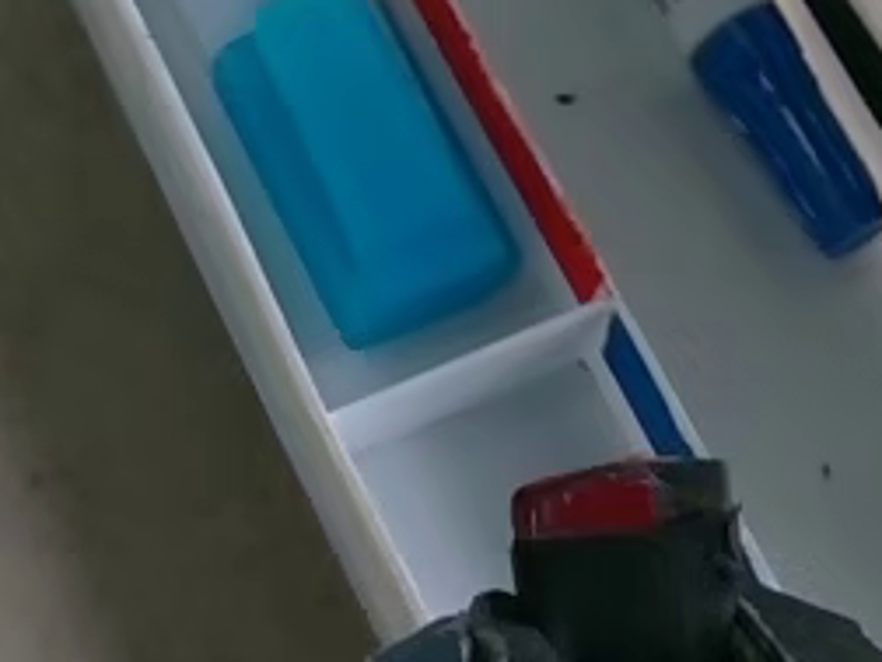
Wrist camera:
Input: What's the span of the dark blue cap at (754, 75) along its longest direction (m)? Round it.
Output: I make the dark blue cap at (754, 75) about 0.03 metres.
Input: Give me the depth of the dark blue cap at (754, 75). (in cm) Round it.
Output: Around 17 centimetres.
